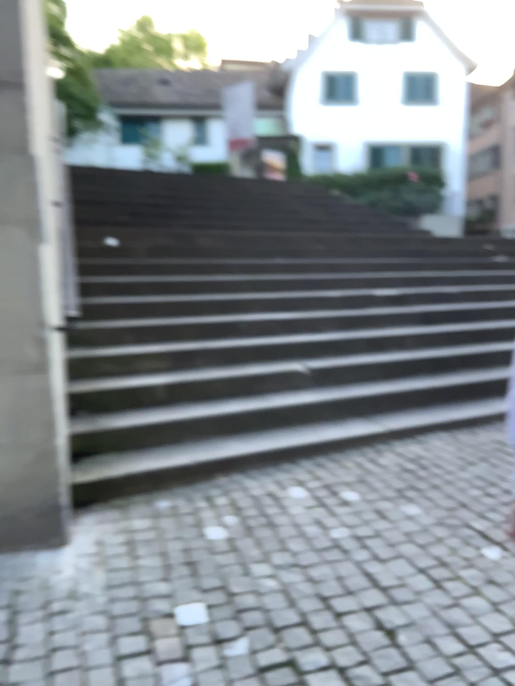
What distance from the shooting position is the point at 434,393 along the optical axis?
438cm

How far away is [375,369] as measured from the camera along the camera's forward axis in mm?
4543

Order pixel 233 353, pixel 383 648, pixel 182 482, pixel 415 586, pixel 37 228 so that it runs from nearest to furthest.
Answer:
pixel 383 648 → pixel 415 586 → pixel 37 228 → pixel 182 482 → pixel 233 353

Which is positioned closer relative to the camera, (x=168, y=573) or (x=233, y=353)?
(x=168, y=573)

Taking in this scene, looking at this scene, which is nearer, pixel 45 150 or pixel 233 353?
pixel 45 150

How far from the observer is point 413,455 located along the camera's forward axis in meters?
3.50

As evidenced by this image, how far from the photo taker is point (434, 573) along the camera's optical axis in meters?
2.29

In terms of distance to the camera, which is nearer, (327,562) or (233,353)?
(327,562)

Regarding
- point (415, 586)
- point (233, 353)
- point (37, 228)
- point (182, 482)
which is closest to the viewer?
point (415, 586)

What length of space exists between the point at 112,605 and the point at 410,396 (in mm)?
2799

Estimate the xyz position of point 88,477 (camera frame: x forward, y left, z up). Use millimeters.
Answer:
(2975, 860, -725)

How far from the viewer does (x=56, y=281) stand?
246 centimetres

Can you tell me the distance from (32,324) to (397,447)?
2.32 meters

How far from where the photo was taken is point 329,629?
197cm

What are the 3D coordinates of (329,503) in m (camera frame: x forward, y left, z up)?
(2.88, -0.36, -0.84)

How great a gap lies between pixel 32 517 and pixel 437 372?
3.30 m

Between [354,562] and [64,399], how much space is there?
1.40 m

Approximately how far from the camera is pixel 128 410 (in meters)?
3.51

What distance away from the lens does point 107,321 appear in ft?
14.2

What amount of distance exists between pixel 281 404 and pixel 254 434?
1.43 ft

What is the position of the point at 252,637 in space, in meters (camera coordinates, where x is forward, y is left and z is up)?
(1.92, 0.01, -1.00)

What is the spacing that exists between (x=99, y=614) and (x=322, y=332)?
3.24 metres

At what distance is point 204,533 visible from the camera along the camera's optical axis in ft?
8.52
